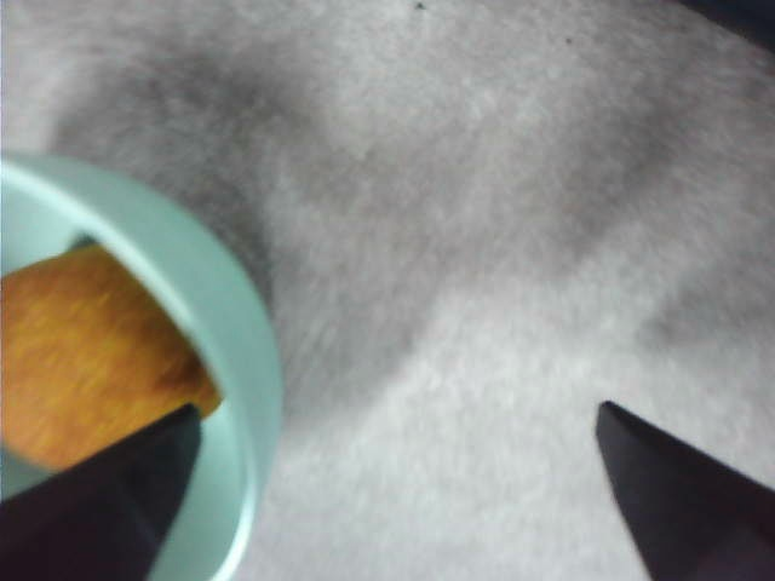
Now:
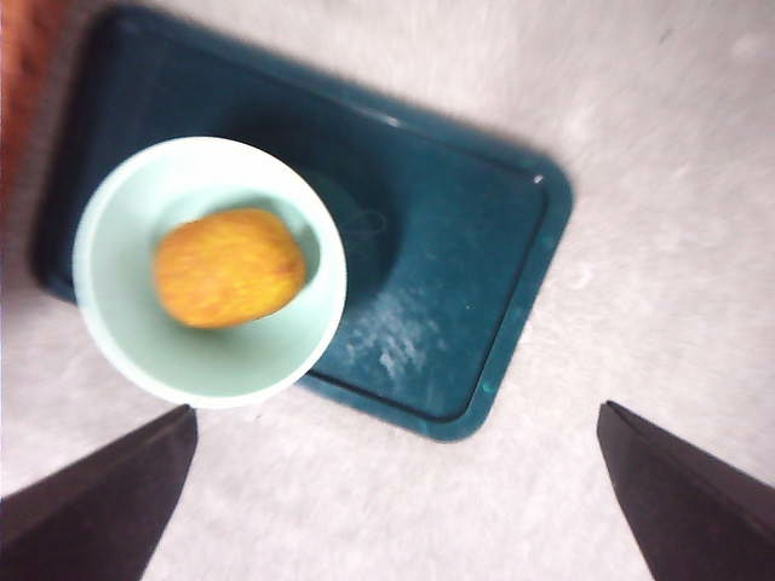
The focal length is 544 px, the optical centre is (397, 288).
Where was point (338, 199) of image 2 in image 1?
out of view
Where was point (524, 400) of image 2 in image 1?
out of view
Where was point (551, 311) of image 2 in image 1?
out of view
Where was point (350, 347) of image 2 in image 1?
out of view
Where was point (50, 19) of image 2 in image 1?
out of view
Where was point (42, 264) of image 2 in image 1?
out of view
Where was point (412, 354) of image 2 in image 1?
out of view
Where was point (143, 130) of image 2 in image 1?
out of view
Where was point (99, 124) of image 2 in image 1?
out of view
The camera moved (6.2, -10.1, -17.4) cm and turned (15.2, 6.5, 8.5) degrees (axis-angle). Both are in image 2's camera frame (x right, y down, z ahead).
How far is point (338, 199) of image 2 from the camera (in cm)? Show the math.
Same point in image 1: out of view, so can't triangulate
Estimated depth ≈ 29.2 cm
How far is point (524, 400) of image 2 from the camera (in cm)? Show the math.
Same point in image 1: out of view, so can't triangulate
Estimated depth ≈ 30.2 cm
